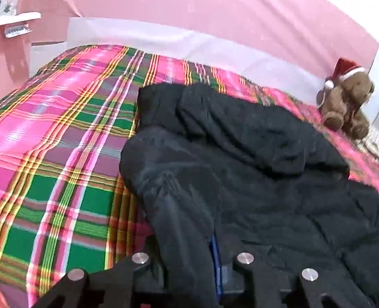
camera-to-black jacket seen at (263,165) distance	32.6 cm
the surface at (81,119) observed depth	35.7 cm
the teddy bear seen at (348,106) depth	90.0 cm
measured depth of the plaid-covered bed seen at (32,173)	21.8 cm
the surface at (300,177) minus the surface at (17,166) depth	11.8 cm
